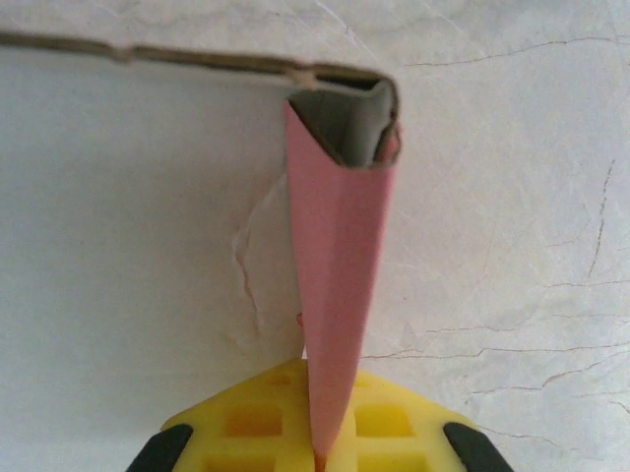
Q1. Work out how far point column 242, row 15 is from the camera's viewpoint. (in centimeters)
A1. 10.8 cm

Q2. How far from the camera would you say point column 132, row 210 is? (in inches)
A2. 4.3 in

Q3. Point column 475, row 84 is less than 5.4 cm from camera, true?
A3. Nope

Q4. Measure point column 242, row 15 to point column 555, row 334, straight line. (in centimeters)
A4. 16.0 cm

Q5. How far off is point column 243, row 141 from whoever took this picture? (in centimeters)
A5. 11.3 cm

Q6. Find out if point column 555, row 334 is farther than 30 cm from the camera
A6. Nope

